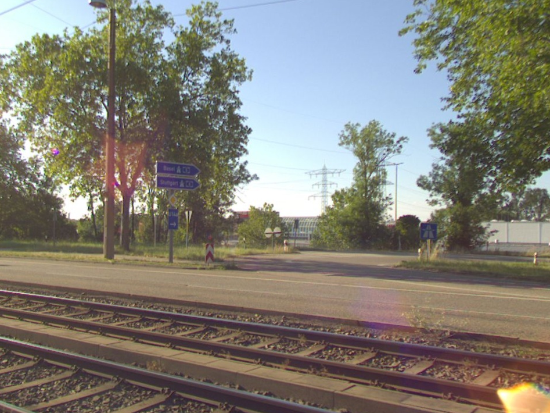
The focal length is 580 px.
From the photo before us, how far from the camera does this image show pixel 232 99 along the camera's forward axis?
35.3 m

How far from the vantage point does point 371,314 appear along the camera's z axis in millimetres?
10542

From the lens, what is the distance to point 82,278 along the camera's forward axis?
55.9ft

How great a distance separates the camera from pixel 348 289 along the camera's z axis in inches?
617

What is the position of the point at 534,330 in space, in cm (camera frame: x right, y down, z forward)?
(373, 178, 928)

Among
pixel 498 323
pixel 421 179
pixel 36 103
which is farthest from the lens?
pixel 421 179

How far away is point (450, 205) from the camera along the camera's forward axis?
68686mm

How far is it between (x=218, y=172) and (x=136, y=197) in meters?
5.27

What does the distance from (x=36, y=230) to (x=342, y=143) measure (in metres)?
39.2

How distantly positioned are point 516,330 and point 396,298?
455cm

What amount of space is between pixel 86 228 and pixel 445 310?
203ft

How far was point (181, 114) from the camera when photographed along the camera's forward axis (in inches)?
1052

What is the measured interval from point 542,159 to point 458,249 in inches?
1461

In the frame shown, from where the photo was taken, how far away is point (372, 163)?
236 feet

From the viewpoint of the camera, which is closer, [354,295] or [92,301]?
[92,301]

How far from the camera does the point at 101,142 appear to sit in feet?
99.7

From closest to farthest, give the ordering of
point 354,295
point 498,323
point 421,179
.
point 498,323 < point 354,295 < point 421,179

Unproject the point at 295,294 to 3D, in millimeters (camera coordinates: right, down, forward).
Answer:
(437, 2041, 14089)

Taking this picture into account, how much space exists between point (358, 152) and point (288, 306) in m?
56.1

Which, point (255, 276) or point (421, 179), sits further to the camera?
point (421, 179)

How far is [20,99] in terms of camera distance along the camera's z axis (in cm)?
3354

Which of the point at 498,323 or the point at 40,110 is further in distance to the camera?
the point at 40,110

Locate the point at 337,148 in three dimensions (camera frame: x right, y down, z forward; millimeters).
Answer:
(7432, -7014, 74018)
